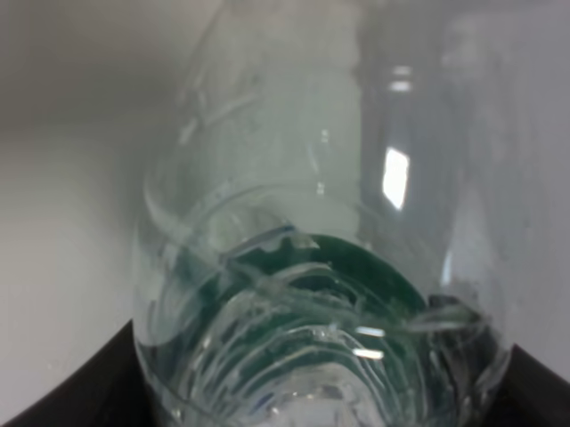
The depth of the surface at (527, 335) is 14.0 inches.
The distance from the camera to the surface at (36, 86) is 8.3 inches.
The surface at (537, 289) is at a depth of 13.8 inches.
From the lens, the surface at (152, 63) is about 9.8 inches away.
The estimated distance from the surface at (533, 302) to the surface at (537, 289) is 0.3 inches.
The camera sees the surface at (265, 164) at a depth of 10.7 inches.
